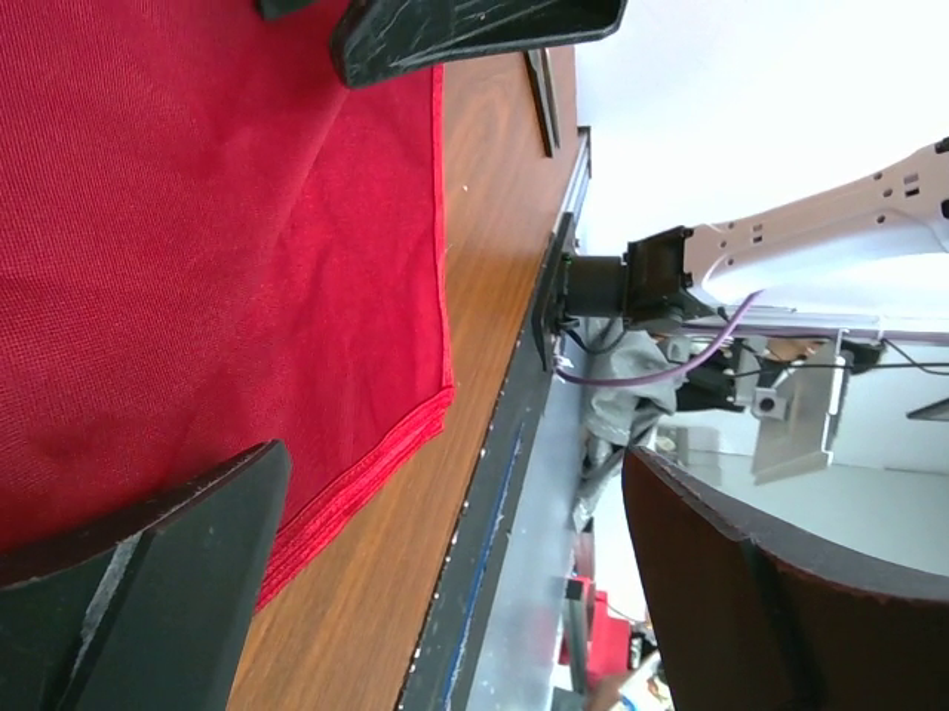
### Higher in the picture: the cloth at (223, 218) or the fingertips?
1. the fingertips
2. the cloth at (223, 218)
2.

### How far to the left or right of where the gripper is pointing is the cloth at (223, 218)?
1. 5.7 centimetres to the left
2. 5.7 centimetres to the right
1.

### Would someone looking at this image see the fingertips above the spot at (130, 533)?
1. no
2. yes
2.

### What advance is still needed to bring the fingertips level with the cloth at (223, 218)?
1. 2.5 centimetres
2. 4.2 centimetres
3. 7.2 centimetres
2.

